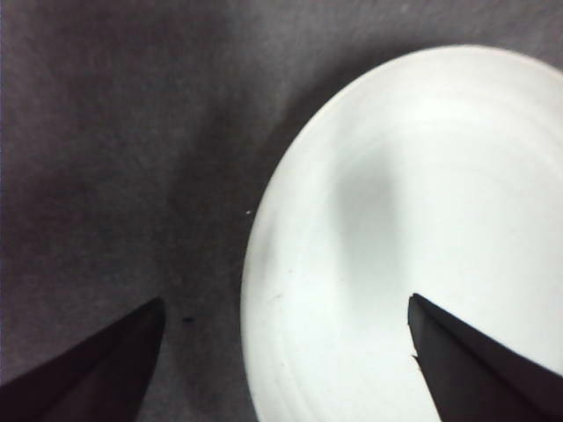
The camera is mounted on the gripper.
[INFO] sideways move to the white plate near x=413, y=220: 2.1 in right
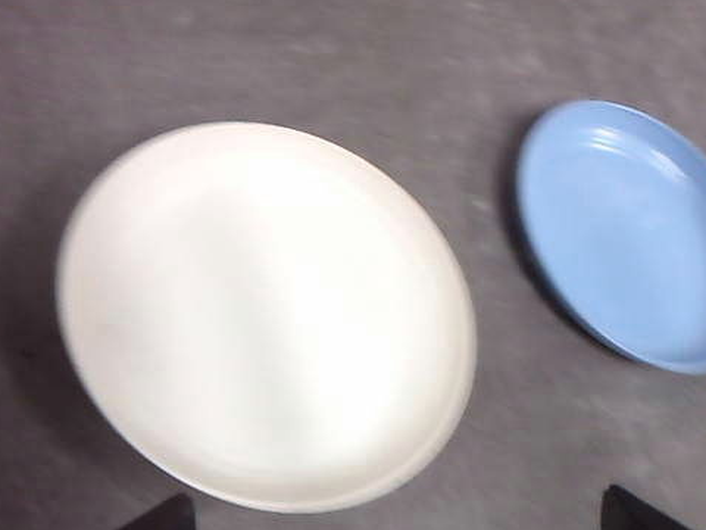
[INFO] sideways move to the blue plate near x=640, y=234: 6.8 in right
